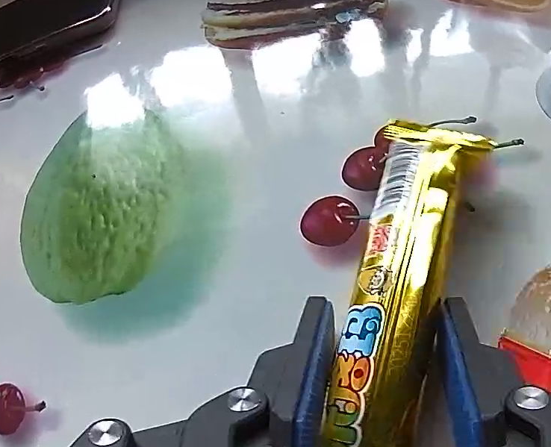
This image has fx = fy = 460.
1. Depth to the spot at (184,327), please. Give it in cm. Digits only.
13.7
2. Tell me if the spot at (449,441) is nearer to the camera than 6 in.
yep
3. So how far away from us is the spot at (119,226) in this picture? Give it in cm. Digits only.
15.8
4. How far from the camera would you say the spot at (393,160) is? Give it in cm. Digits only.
13.5
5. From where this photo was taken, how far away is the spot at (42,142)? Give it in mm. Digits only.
187
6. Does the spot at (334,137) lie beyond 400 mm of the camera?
nope
